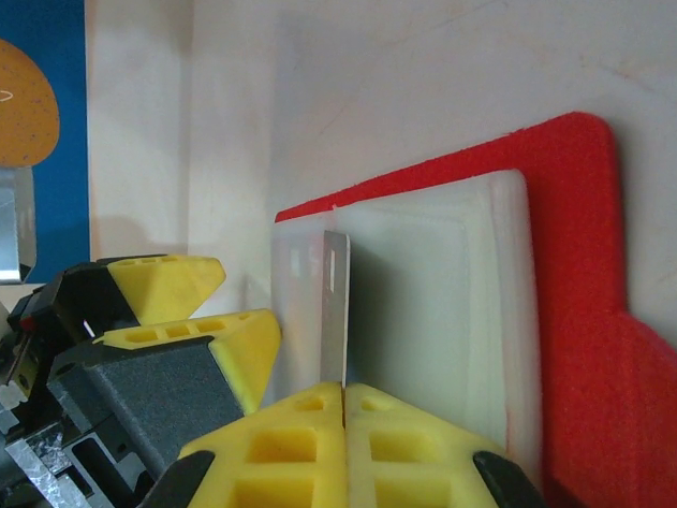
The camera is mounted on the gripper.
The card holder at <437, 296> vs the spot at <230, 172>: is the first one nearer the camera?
Yes

